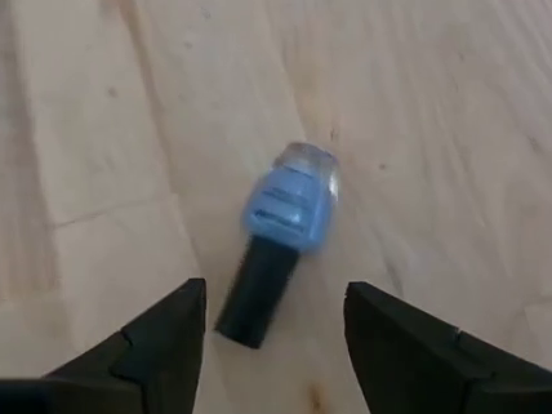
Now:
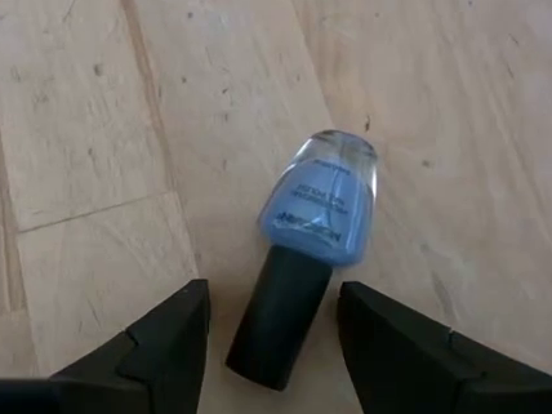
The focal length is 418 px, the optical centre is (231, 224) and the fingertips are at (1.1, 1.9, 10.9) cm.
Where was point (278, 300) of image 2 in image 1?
[258, 278]
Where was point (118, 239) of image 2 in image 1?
[131, 230]
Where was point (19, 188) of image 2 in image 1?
[53, 191]
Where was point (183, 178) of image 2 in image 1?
[183, 179]
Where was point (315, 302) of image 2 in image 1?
[285, 278]
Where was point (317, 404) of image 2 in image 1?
[288, 360]
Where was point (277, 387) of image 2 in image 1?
[256, 346]
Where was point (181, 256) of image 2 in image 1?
[181, 244]
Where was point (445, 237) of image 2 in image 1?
[396, 228]
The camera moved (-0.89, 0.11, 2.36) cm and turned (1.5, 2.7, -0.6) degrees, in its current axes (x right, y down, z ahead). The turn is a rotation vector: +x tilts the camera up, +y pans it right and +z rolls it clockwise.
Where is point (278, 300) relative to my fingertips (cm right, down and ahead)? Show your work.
Match in image 1: (258, 278)
Lens distortion: small
With the camera's turn undone = (258, 278) rotated by (-1.5, -2.7, 0.6) degrees = (238, 289)
Parallax in x = 238 - 278 = -40 px
Pixels from centre = 238 - 231 = 7 px
Depth = (focal length × move right - pixels from centre × move ahead) / parallax = (418 × (-0.89) - 7 × 2.36) / (-40) = (-372.02 - 16.52) / (-40) = -388.54 / (-40) = 9.7 cm
Right of the camera = (x - centre x) × depth / focal length = (278 - 231) × 9.7 / 418 = 1.1 cm
Down from the camera = (y - centre y) × depth / focal length = (300 - 224) × 9.7 / 418 = 1.8 cm
From the fingertips = (right, down, depth) - fingertips = (1.1, 1.8, 9.7) - (1.1, 1.9, 10.9) = (0.0, -0.1, -1.2) cm
Would closing now pinch that exact spot? yes
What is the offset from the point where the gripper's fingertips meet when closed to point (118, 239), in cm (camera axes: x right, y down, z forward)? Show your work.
Match in image 1: (131, 230)
Lens distortion: small
With the camera's turn undone = (131, 230) rotated by (-1.5, -2.7, 0.6) degrees = (110, 240)
Parallax in x = 110 - 118 = -8 px, too small to triangulate
Estimated depth ≈ 10.2 cm
Right of the camera = (x - centre x) × depth / focal length = (118 - 231) × 10.2 / 418 = -2.8 cm
Down from the camera = (y - centre y) × depth / focal length = (239 - 224) × 10.2 / 418 = 0.4 cm
From the fingertips = (right, down, depth) - fingertips = (-2.8, 0.4, 10.2) - (1.1, 1.9, 10.9) = (-3.9, -1.5, -0.7) cm
Would closing now pinch that exact spot? maybe
